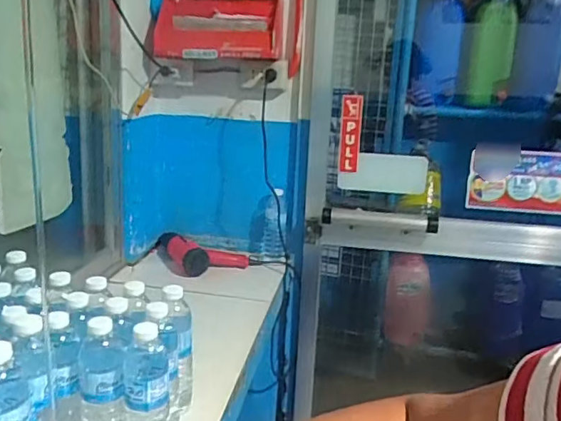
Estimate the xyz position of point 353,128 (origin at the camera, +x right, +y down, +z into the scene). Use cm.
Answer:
(18.6, -20.9, 135.5)

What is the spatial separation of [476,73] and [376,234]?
1215 millimetres

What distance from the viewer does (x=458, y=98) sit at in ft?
7.535

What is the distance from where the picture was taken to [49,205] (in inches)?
43.09

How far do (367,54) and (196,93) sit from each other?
3.241ft

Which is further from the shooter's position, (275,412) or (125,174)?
(275,412)

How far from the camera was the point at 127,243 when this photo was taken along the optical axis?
1.417m

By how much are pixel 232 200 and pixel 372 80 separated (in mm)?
1120

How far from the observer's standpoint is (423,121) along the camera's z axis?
2.303 meters

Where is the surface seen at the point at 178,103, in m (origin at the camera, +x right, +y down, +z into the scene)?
(-0.279, -0.294, 1.440)

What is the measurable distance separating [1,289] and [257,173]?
0.773 metres

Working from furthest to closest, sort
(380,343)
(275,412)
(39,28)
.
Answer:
(380,343) > (275,412) > (39,28)

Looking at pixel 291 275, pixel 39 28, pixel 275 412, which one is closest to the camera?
pixel 39 28

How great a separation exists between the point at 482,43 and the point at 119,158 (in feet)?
5.265

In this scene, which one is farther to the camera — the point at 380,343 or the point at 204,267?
the point at 380,343

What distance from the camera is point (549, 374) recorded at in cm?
29.6

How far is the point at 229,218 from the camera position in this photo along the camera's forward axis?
4.909 ft

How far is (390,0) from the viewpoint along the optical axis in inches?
79.38

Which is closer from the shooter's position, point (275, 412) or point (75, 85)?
point (75, 85)

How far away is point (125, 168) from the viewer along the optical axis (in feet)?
4.484

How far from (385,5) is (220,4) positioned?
1048 millimetres

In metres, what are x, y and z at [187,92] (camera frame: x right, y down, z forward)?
(-0.250, -0.315, 1.406)

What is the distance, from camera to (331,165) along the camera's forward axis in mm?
2216
